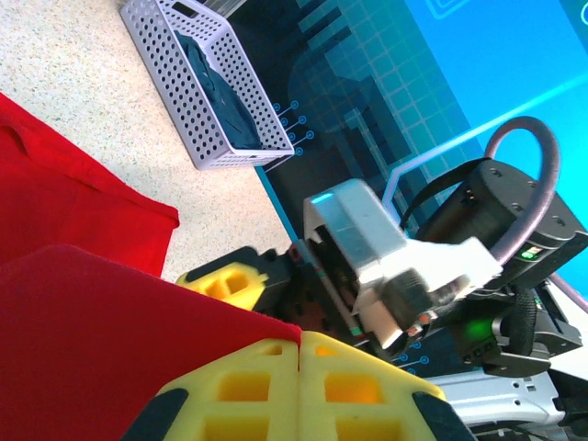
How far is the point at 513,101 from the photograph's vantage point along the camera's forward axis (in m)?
0.608

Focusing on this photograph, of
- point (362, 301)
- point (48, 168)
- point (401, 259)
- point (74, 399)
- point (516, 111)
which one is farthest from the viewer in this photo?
point (516, 111)

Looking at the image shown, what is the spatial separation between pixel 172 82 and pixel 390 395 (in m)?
0.617

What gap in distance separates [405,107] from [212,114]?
0.365 metres

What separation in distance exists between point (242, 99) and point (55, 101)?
42.7 cm

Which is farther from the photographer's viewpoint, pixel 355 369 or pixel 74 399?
pixel 74 399

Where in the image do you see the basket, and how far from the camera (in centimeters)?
(198, 111), 56.7 centimeters

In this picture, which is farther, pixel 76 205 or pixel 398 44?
pixel 398 44

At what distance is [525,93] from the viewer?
59.9 cm

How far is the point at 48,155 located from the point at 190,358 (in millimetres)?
377

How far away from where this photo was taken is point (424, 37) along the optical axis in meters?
0.646

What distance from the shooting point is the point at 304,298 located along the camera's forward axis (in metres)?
0.185

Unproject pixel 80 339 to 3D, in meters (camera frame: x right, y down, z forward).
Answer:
(-0.062, 0.034, 0.102)

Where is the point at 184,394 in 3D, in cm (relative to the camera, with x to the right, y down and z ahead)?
(-1.9, 3.1, 6.2)

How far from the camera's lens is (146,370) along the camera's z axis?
96mm

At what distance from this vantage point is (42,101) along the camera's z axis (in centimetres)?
41.0

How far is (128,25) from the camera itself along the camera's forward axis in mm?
601

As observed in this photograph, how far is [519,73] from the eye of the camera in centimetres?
59.7
